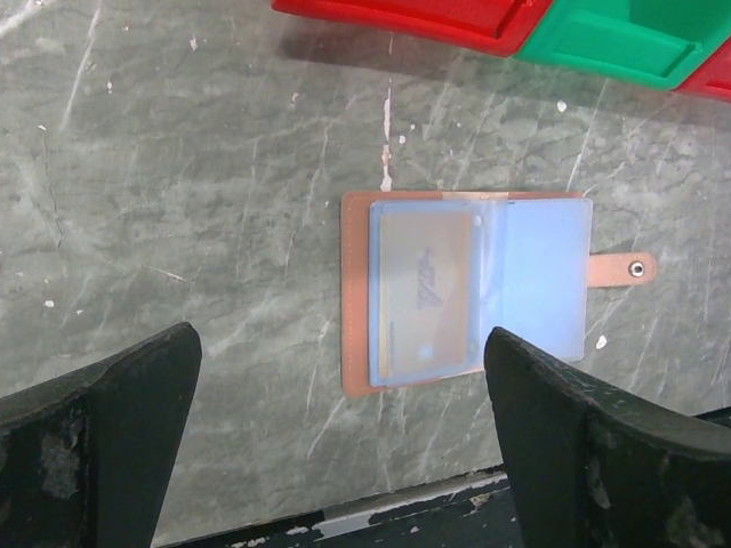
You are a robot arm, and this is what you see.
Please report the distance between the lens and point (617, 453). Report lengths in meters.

About 0.074 meters.

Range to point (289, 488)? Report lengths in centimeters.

Somewhere near 25.1 centimeters.

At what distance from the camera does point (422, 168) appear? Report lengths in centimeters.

I'd estimate 26.0 centimeters.

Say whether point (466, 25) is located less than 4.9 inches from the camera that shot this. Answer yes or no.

no

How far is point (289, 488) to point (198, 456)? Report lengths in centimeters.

I'd say 5.2 centimeters.

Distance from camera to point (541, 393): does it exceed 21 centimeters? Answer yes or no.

no

